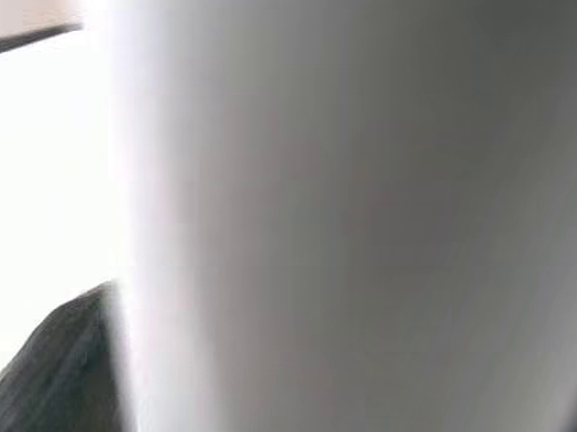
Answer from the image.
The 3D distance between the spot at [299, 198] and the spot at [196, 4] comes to 2.3 cm.
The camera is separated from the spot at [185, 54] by 5.8 cm.
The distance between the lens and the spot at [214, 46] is 5.4 cm.
